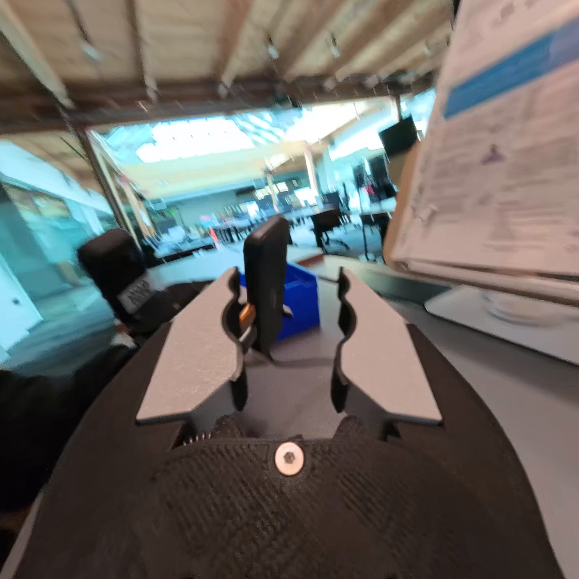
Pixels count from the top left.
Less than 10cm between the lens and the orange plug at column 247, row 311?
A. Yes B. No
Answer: B
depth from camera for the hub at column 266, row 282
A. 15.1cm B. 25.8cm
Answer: A
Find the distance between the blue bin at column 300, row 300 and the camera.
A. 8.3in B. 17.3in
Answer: B
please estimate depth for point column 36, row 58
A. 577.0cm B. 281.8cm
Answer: B
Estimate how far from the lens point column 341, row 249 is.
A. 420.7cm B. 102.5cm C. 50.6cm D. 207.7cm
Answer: A
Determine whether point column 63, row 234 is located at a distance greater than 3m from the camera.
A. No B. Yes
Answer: B
